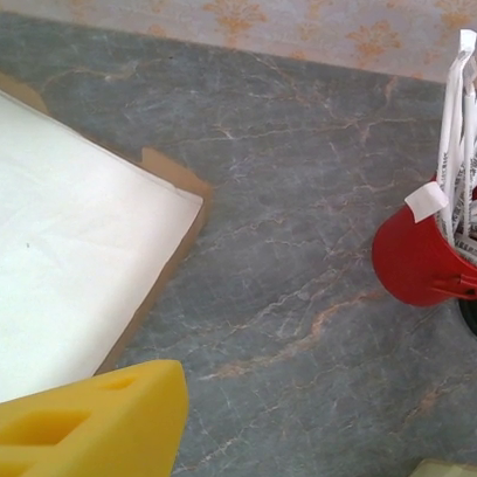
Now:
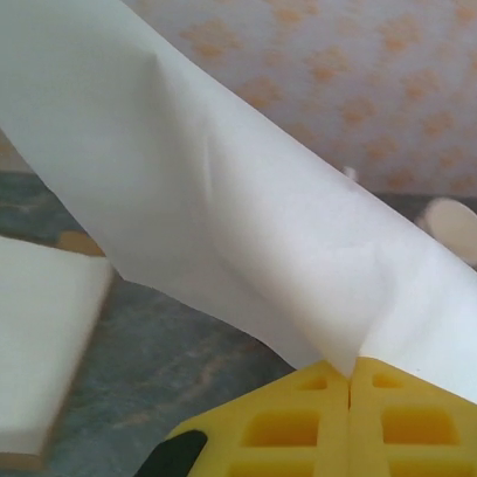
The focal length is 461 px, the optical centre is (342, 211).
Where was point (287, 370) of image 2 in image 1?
[419, 330]
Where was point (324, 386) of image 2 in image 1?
on the gripper
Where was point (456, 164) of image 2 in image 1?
out of view
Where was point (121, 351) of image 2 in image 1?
[215, 280]
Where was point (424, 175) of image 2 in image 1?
out of view
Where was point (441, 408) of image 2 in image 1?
on the gripper
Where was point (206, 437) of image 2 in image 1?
on the gripper
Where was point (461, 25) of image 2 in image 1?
out of view
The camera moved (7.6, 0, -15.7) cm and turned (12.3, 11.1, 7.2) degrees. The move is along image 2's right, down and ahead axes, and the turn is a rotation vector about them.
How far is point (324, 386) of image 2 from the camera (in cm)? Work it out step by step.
Same point in image 1: it moves with the camera, so can't triangulate
Estimated depth ≈ 8.0 cm
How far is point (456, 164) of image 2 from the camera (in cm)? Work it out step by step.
Same point in image 1: out of view, so can't triangulate
Estimated depth ≈ 81.4 cm
